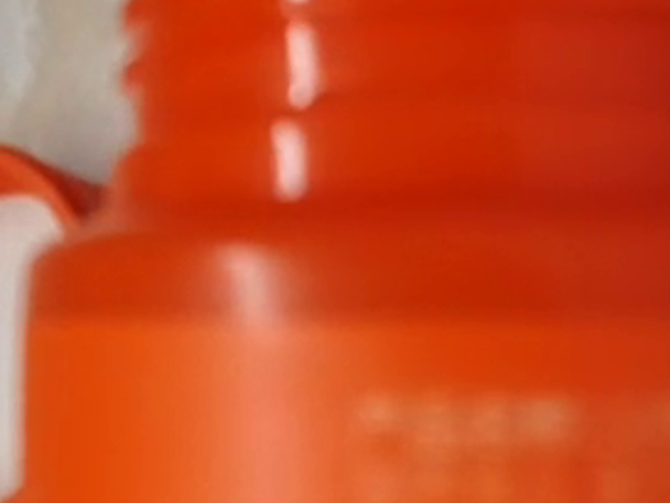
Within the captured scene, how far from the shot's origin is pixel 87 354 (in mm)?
59

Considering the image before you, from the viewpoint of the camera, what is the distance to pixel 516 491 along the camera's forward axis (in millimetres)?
51

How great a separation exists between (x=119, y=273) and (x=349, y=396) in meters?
0.014

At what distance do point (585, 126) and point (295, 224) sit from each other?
1.4 centimetres

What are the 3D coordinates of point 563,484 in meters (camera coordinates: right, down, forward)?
(0.009, 0.010, 0.051)

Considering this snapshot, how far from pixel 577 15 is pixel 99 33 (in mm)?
129

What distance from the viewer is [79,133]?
6.84 inches

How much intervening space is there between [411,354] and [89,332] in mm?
17

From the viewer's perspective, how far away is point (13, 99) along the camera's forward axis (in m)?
0.180

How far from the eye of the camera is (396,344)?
5.2cm

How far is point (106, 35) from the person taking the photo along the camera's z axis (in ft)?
0.575

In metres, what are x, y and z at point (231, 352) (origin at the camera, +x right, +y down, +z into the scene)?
(-0.004, 0.004, 0.054)

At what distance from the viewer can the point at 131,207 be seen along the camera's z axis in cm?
6.5

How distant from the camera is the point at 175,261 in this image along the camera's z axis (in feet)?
0.185

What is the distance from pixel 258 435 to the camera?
0.173 ft

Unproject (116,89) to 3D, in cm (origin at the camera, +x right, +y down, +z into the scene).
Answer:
(-3.0, -2.2, 17.2)

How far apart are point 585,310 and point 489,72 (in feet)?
0.039
